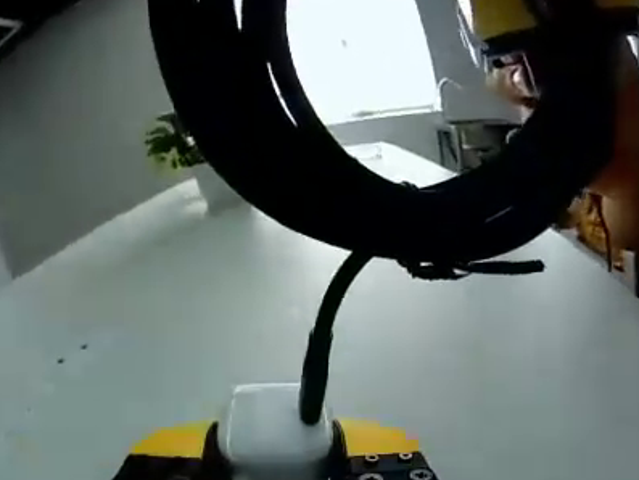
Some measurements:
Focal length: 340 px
<question>Tell me if the surface at [21, 417] is farther away than the surface at [42, 136]. Write 1 for yes and 0 for no.</question>
<answer>0</answer>
<question>The surface at [351, 343] further away than the white charger at [274, 451]? Write 1 for yes and 0 for no.</question>
<answer>1</answer>
<question>Taking 270 mm as the threshold, is the white desk at [507, 374] beyond it from the camera? Write 1 for yes and 0 for no.</question>
<answer>0</answer>
